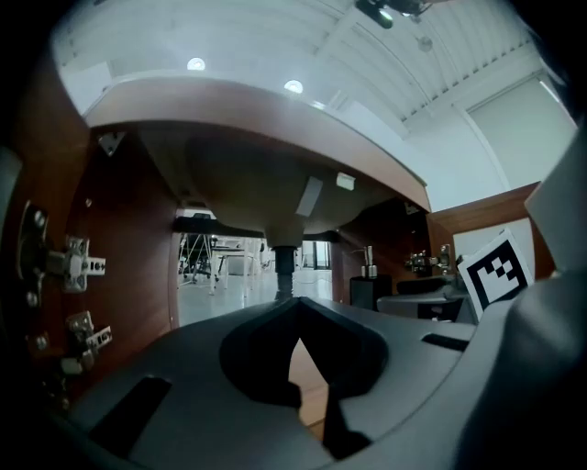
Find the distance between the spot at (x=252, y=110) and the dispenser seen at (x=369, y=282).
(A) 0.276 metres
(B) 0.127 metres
(A)
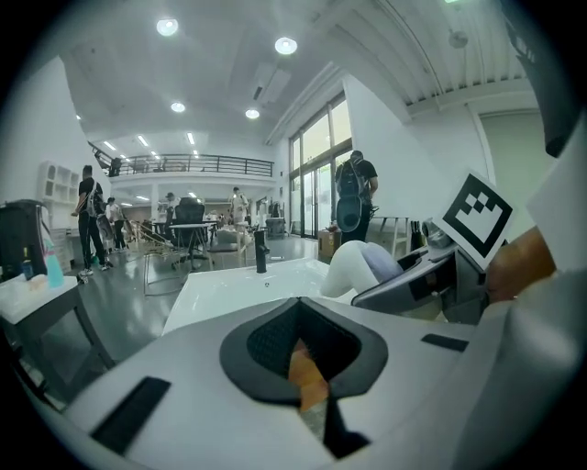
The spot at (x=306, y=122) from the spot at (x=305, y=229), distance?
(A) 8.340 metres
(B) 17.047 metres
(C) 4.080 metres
(C)
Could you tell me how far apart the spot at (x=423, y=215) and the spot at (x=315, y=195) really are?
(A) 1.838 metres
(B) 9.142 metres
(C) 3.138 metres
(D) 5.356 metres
(C)
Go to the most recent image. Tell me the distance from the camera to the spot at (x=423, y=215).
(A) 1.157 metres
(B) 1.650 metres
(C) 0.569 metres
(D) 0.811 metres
(B)
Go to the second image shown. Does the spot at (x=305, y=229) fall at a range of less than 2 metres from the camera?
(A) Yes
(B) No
(B)
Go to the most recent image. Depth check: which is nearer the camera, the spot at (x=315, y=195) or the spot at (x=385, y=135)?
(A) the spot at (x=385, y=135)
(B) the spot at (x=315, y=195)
(A)
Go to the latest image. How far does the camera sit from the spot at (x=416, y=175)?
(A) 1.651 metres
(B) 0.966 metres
(A)
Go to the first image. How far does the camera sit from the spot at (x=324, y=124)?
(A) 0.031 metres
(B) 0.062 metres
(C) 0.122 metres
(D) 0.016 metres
(C)
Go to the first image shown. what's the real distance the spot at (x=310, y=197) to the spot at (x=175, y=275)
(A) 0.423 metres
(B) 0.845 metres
(A)
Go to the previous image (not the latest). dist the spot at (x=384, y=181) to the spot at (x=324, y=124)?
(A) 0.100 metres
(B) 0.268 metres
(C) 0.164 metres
(A)
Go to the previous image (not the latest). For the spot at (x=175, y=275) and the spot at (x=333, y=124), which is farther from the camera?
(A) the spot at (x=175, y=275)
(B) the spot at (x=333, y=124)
(A)
